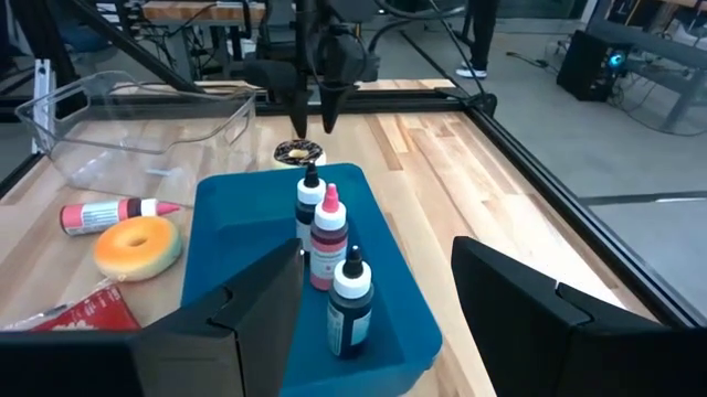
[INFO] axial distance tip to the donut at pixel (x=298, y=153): 41.8 cm
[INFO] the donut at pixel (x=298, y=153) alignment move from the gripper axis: left: 9.0 cm, down: 7.3 cm
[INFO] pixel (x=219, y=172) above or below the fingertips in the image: above
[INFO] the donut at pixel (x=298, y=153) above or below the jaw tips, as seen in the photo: above
